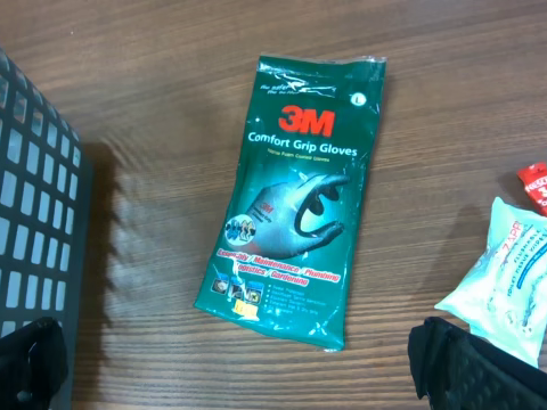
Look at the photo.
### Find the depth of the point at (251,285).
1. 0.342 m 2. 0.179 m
1

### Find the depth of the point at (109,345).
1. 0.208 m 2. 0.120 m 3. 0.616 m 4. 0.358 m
4

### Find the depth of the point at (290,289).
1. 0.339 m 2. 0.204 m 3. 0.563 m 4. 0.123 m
1

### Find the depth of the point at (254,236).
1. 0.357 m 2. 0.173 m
1

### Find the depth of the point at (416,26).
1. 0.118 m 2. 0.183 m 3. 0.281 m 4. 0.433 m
4

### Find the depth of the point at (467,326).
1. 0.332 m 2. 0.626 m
1

